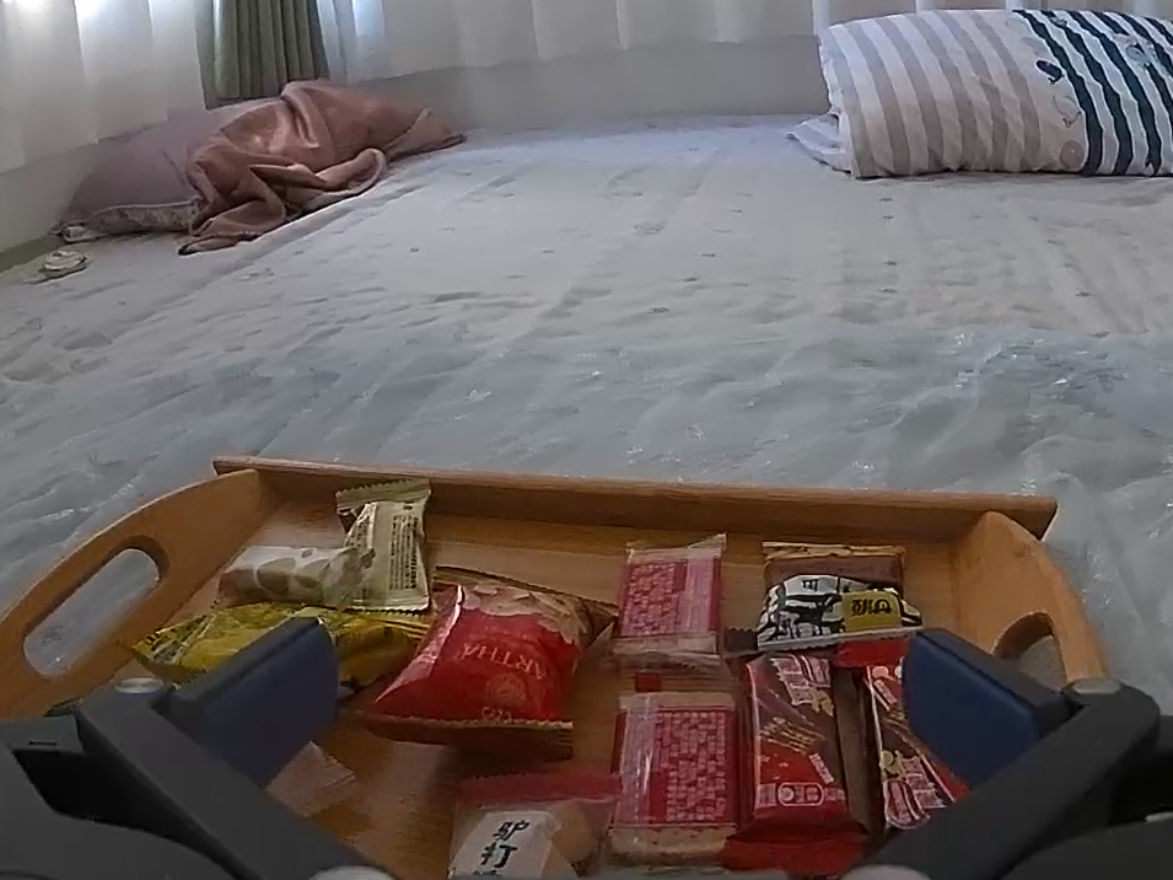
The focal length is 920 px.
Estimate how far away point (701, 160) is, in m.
1.242
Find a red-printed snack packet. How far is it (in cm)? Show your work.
Pixel: (670, 591)
Edges: (619, 598), (721, 603)
Apparent span = √((721 − 619)² + (603 − 598)²) = 102 px
Actual span ≈ 3.6 cm
Depth = focal length × actual span / apparent span = 920 × 3.6 / 102 = 32.5 cm
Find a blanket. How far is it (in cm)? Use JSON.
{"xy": [288, 137], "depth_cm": 132.8}
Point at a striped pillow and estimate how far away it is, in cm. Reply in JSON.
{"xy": [1045, 86], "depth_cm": 105.8}
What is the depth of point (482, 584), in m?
0.287
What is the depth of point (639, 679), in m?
0.280
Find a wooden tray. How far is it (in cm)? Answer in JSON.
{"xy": [984, 580], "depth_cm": 30.2}
